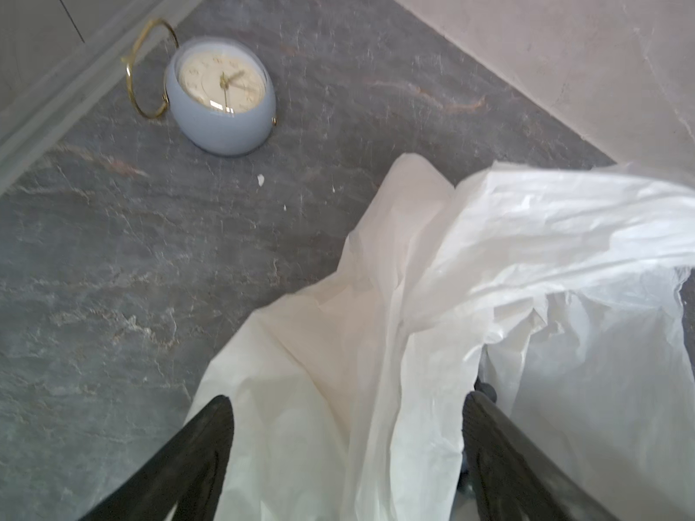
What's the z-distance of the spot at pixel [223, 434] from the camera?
The depth is 0.088 m.
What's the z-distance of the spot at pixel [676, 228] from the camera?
The depth is 0.098 m.
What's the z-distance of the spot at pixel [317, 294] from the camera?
The depth is 0.254 m.
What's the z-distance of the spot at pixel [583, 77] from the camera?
The depth is 0.402 m.
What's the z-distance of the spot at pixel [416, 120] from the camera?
The depth is 0.351 m.
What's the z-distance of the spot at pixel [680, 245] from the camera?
The depth is 0.100 m.
